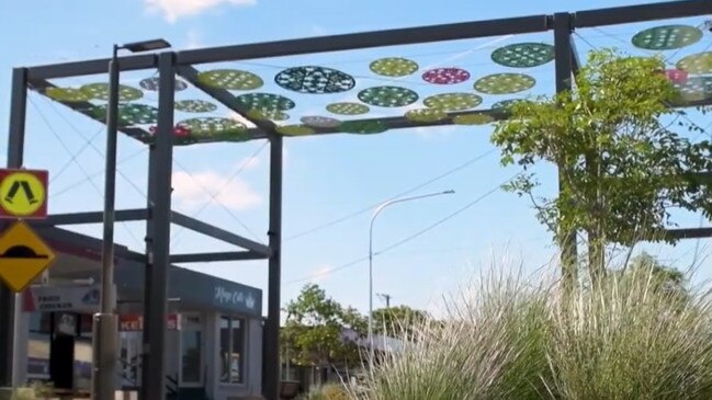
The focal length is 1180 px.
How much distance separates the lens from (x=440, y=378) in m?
9.09

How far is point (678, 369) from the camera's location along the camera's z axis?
28.5 feet

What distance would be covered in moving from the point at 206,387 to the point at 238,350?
330 cm

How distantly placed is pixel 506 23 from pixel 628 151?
6084 mm

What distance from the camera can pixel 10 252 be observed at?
1459 centimetres

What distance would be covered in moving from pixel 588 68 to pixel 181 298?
19.8 metres

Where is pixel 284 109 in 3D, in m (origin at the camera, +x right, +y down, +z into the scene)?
(-1.47, -1.88, 24.38)

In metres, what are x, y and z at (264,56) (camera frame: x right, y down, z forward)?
(-1.54, -2.44, 19.98)

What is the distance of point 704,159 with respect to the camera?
13.7m

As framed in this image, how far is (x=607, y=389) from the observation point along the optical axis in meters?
8.73

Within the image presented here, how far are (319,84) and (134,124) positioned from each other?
5962 mm

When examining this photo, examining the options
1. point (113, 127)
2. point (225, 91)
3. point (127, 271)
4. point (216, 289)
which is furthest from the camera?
point (216, 289)

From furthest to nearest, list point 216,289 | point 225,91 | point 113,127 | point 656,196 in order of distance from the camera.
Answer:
point 216,289
point 225,91
point 113,127
point 656,196

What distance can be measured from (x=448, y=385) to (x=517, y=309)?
96cm

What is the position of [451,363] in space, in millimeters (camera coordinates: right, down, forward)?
(743, 1272, 9180)

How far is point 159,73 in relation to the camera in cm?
2108

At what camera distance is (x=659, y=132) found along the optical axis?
1341 centimetres

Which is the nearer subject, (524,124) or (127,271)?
(524,124)

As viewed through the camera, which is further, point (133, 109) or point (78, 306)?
point (133, 109)

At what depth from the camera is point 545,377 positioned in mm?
9289

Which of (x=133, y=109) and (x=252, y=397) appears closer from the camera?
(x=133, y=109)

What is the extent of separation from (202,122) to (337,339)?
26.8 meters

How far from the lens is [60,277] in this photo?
29.0 m
